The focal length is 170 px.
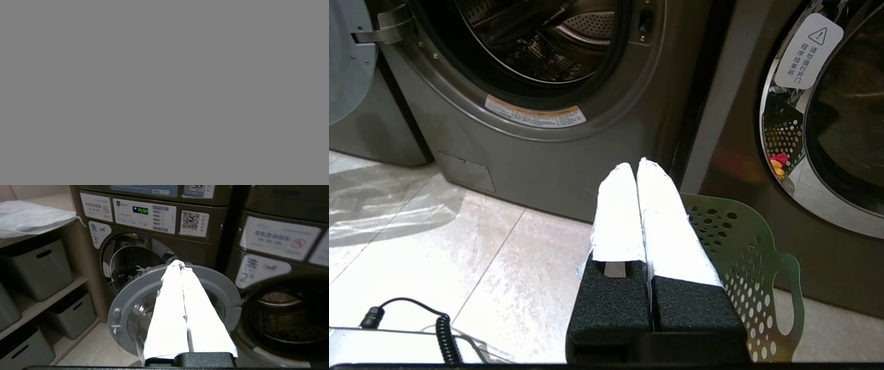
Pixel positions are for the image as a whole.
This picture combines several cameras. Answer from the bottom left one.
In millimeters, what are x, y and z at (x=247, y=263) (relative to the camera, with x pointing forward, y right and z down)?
(614, 302, -52)

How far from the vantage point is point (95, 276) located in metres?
1.09

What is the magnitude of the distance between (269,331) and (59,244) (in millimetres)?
1312

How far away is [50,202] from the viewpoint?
1.04m

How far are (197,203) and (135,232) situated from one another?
286 mm

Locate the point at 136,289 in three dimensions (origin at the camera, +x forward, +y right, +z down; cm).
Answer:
(54.7, -8.7, 3.9)

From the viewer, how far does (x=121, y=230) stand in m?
0.74

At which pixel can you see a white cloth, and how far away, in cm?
(30,215), 82.9 cm

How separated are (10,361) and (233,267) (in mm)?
1209

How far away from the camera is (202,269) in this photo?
53.5 centimetres

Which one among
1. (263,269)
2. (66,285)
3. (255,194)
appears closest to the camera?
(255,194)

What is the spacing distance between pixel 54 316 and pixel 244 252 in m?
1.16

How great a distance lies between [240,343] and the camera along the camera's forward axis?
90.1cm

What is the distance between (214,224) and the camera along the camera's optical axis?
22.89 inches

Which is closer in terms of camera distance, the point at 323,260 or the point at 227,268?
the point at 323,260

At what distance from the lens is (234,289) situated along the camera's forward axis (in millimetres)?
619

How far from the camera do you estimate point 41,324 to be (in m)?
1.35

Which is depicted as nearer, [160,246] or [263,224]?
[263,224]
